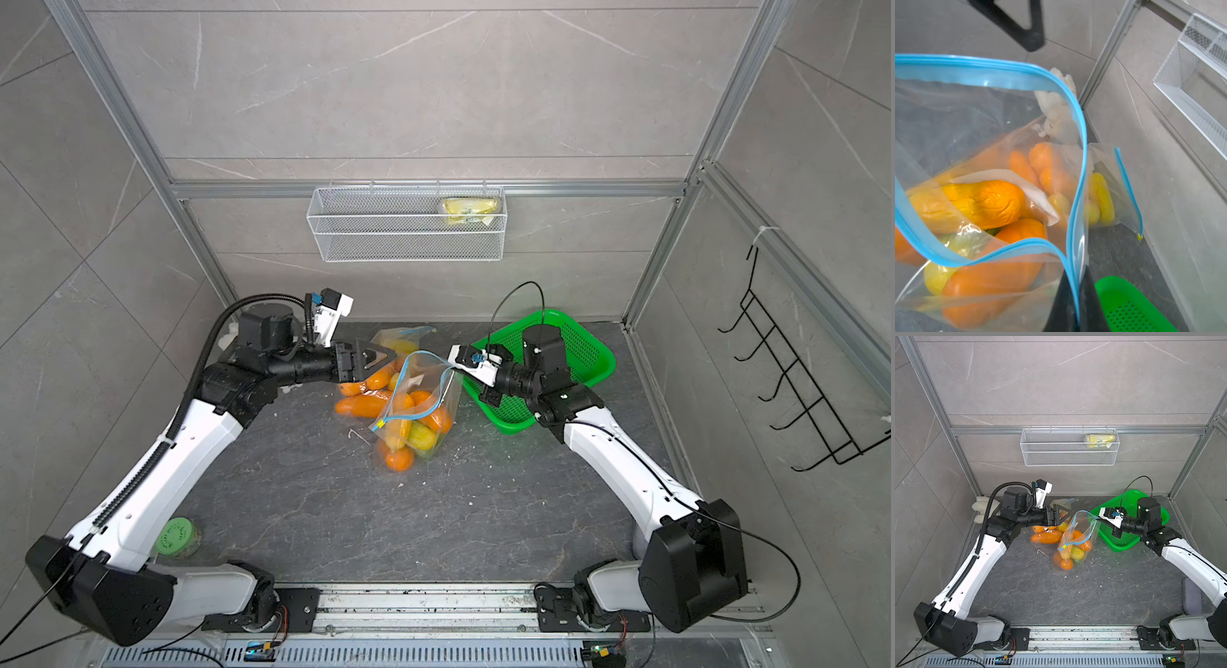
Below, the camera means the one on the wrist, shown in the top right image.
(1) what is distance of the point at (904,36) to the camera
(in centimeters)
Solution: 56.3 cm
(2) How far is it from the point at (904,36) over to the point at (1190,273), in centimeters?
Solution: 95.1 cm
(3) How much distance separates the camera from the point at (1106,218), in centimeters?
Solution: 39.1 cm
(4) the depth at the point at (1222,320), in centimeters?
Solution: 35.6 cm
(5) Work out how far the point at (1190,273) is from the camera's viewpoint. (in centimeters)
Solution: 41.4 cm
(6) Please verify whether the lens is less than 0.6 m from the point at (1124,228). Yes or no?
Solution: Yes
